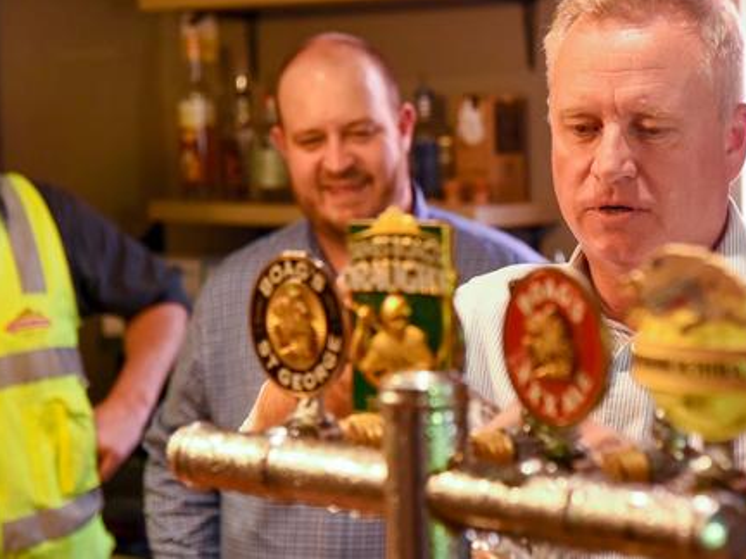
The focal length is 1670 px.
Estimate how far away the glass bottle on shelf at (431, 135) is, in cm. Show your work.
Endpoints: (430, 87), (430, 198)
Physical span ≈ 24.6 cm
Apparent span = 198 − 87 = 111 px
Depth = focal length × physical span ÷ apparent span = 1670 × 24.6 ÷ 111 = 370.1 cm
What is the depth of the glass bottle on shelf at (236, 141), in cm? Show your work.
Endpoints: (238, 67), (237, 199)
Physical span ≈ 32.7 cm
Apparent span = √((238 − 237)² + (199 − 67)²) = 132 px
Depth = focal length × physical span ÷ apparent span = 1670 × 32.7 ÷ 132 = 413.7 cm
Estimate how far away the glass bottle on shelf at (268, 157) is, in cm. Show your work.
Endpoints: (266, 94), (281, 200)
Physical span ≈ 26.1 cm
Apparent span = √((281 − 266)² + (200 − 94)²) = 107 px
Depth = focal length × physical span ÷ apparent span = 1670 × 26.1 ÷ 107 = 407.4 cm
